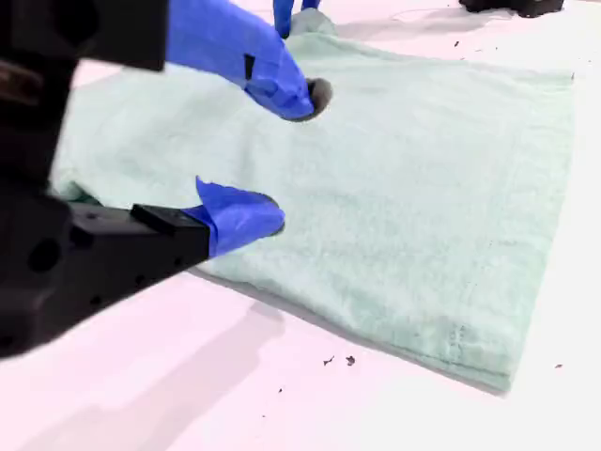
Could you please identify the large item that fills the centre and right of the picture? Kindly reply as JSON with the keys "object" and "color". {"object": "piece of fabric", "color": "pale green"}
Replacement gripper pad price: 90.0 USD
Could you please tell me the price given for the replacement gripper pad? 90.0 USD
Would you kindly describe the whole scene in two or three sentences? A pale green piece of fabric lies spread out on a white surface scattered with a few small dark specks. Black gripper fingers with blue coverings on their tips reach in from the left, over the fabric. More blue and dark parts can be seen along the top edge.
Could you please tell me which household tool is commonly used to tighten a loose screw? A screwdriver
Can you estimate how far point (x=352, y=272) is from the cloth at (x=422, y=189)? Tell me briefly. Looks like 0.092 m.
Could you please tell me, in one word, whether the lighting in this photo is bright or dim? Bright
